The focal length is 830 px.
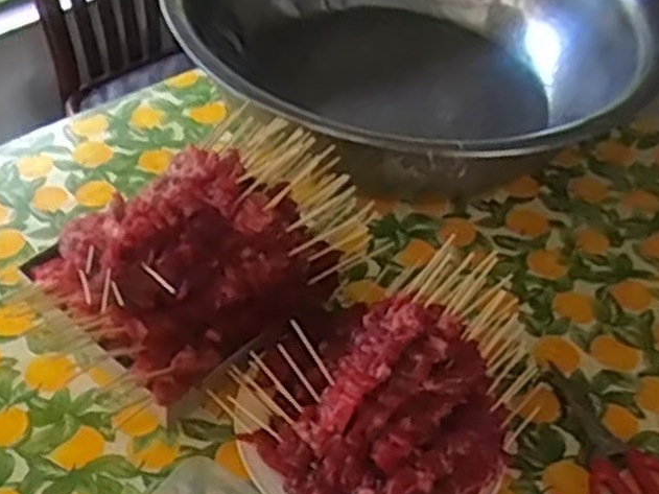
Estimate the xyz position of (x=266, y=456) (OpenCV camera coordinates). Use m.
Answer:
(-0.057, 0.191, 0.734)

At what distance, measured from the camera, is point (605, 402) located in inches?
34.36

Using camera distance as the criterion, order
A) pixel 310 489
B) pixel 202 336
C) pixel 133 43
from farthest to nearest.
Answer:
1. pixel 133 43
2. pixel 202 336
3. pixel 310 489

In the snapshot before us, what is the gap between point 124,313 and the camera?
2.424ft

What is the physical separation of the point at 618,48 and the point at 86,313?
2.584 ft

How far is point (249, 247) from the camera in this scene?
790 mm

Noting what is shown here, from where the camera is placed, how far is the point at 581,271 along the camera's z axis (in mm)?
1014

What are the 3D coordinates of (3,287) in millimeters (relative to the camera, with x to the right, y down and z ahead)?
(-356, 44, 872)

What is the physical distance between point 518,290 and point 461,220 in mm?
120

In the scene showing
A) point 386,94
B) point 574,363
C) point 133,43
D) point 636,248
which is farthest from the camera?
point 133,43

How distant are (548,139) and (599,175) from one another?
0.805 feet

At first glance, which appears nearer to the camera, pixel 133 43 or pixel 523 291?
pixel 523 291

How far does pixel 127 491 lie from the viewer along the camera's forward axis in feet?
2.37

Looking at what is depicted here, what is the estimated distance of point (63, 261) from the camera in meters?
0.79

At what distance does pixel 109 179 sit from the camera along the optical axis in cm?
102.5

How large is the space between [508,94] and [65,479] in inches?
33.02

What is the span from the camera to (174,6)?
0.99 metres

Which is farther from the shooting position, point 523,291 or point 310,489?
point 523,291

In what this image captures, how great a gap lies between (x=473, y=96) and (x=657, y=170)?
0.27 metres

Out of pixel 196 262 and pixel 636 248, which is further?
pixel 636 248

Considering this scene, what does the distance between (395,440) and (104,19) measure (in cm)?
125.8

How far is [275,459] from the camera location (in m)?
0.73

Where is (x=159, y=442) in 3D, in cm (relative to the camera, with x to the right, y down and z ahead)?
(-16.3, 18.7, 76.6)
